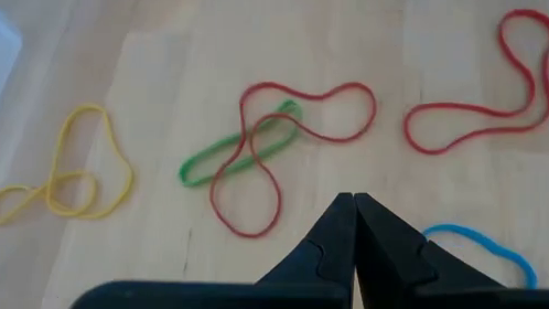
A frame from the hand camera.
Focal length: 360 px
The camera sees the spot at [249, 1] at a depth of 0.248 meters.
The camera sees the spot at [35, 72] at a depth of 0.252 meters.
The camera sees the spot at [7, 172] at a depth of 0.228 meters.
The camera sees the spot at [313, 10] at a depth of 0.237 meters.
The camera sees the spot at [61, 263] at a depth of 0.203 meters.
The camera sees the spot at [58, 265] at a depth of 0.203 meters.
